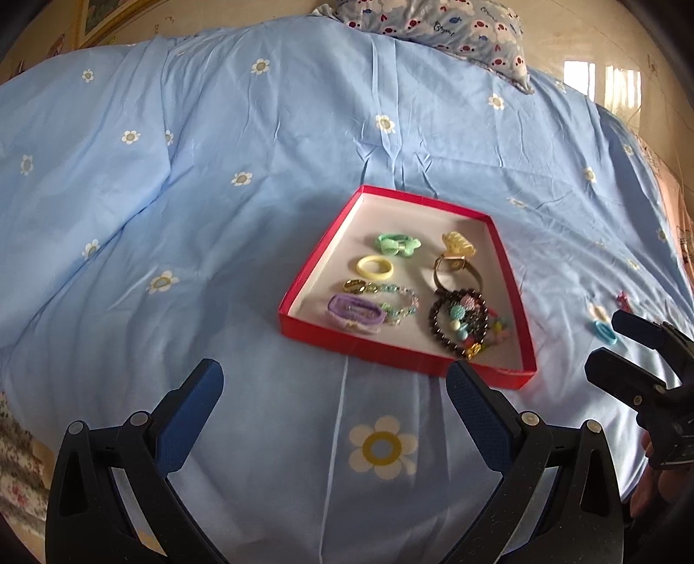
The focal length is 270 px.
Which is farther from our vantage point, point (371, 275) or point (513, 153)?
point (513, 153)

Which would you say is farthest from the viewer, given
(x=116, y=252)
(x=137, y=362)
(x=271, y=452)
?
(x=116, y=252)

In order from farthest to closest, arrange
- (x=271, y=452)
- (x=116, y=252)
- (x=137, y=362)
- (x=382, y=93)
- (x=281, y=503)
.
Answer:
(x=382, y=93) → (x=116, y=252) → (x=137, y=362) → (x=271, y=452) → (x=281, y=503)

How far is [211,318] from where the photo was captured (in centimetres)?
25.0

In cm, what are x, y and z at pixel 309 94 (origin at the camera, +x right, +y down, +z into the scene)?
(-5.6, -41.6, 47.2)

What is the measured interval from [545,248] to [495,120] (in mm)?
377

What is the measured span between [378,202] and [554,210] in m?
0.414

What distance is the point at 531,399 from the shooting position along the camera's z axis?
158 millimetres

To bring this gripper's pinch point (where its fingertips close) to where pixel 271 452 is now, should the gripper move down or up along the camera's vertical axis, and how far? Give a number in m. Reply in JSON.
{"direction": "down", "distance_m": 0.078}

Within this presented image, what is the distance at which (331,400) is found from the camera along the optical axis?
7.09 inches

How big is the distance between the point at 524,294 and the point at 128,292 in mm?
501

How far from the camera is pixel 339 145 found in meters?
0.504

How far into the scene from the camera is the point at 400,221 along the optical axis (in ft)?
1.204

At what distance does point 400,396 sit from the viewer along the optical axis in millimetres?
179

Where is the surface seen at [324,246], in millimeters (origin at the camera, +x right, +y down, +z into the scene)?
(-10, -41, 278)

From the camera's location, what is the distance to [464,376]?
91 millimetres

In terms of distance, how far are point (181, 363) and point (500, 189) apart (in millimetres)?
628

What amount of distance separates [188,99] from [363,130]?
467 millimetres

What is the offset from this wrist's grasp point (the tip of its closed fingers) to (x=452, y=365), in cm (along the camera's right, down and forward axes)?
(5.0, -0.1, -2.8)

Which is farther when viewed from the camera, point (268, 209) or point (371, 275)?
point (268, 209)

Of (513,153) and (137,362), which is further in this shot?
(513,153)

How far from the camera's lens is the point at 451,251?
0.291 metres

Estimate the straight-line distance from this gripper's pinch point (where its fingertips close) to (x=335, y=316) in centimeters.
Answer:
8.0

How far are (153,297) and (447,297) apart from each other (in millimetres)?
335

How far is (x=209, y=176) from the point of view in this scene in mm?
531

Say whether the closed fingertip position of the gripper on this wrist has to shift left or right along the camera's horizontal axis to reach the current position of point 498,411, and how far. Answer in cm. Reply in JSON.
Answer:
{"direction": "right", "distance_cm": 5.3}

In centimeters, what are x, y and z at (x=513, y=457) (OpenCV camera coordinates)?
(5.1, 4.9, 5.2)
